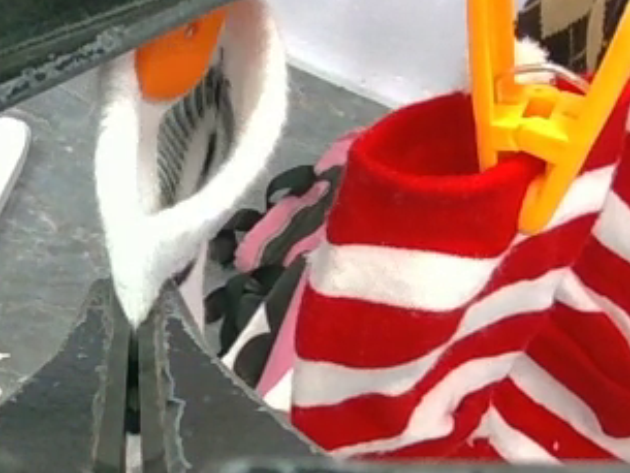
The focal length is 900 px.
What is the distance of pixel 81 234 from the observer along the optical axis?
1.862ft

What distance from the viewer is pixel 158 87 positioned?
0.405 ft

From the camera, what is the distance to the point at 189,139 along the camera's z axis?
0.433 ft

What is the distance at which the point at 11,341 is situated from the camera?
1.650ft

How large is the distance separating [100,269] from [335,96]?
25.6 cm

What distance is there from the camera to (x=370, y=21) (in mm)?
707

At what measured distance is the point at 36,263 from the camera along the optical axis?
1.787 ft

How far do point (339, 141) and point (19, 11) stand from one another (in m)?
0.527

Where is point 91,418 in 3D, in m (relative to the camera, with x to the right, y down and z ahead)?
(-0.022, 0.018, 0.085)

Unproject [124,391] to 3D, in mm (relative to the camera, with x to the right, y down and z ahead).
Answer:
(-22, 18, 101)

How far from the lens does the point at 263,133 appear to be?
0.127m

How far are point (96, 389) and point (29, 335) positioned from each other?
442 millimetres

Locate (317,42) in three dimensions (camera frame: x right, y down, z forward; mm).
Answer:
(-1, -158, 733)

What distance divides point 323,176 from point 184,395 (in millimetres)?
514

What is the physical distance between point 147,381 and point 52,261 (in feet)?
1.550

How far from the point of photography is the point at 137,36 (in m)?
0.117

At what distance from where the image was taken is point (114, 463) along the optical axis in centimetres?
7.3
